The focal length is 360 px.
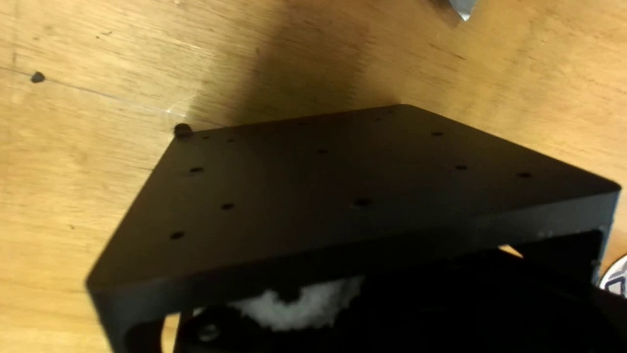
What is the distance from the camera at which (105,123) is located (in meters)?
0.19

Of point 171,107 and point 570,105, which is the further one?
point 570,105

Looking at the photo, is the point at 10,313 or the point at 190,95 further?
the point at 10,313

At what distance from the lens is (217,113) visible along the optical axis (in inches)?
7.75

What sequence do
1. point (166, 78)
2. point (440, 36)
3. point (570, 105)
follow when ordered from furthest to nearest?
point (570, 105) → point (440, 36) → point (166, 78)

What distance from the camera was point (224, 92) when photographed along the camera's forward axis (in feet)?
0.64

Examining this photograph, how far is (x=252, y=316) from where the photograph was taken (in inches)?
3.54

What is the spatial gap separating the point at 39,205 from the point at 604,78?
35.3 cm

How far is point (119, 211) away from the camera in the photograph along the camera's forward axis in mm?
205

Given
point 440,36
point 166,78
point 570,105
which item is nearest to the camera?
point 166,78

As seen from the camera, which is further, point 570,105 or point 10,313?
point 570,105

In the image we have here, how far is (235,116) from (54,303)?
0.16m

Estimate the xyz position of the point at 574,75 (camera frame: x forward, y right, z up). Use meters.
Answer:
(0.232, 0.167, 0.066)

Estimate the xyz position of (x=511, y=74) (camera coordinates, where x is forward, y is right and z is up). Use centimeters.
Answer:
(22.3, 12.2, 6.4)

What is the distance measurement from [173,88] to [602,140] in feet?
0.94

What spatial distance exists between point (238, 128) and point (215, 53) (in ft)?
0.13

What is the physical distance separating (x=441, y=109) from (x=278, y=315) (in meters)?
0.17

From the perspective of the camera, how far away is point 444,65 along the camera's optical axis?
8.37 inches

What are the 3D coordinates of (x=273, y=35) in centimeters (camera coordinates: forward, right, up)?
(18.8, -2.2, 7.5)

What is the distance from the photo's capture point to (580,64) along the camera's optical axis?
230 mm

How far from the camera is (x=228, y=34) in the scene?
0.18 m

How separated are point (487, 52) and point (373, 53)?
0.07 metres

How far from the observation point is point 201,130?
7.82 inches
